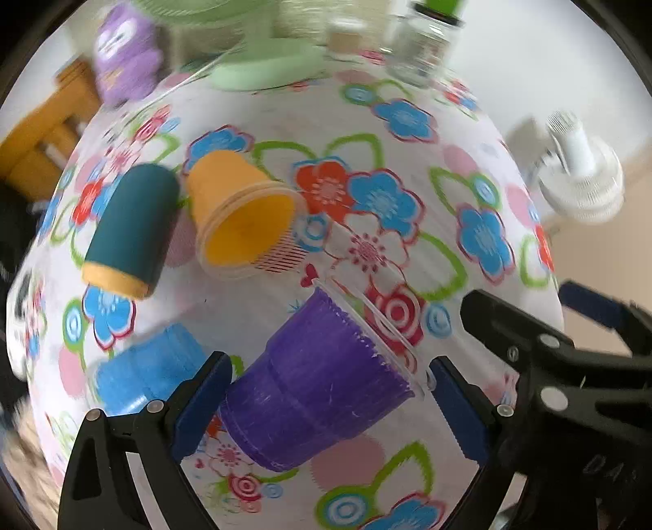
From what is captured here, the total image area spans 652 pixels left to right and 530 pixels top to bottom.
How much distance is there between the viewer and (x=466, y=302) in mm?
94

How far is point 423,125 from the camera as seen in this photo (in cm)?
24.8

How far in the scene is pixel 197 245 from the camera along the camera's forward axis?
0.424 feet

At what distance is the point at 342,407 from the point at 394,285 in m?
0.125

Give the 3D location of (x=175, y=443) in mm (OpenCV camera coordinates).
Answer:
(-48, 50, 56)

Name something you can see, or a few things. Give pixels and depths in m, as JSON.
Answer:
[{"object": "purple plastic cup", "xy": [314, 383], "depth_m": 0.089}, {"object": "teal tumbler", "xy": [131, 228], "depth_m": 0.138}, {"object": "blue cup", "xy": [143, 375], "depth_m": 0.108}, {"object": "orange cup", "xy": [241, 220], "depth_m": 0.178}]

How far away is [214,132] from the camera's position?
221 mm

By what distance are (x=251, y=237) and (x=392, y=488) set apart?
23.6 centimetres

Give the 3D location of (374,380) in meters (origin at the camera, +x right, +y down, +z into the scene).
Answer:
(0.017, 0.035, 0.084)

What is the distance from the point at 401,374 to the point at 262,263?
5.47 inches

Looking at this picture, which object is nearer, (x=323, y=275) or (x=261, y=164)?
(x=323, y=275)

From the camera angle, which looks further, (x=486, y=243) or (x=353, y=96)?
(x=353, y=96)

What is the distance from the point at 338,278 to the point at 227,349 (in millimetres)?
100

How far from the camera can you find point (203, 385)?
8.3 cm

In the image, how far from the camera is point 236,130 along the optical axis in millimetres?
223

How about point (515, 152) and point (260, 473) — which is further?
point (515, 152)

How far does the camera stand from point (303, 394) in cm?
8.9

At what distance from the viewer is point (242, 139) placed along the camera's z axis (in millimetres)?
219
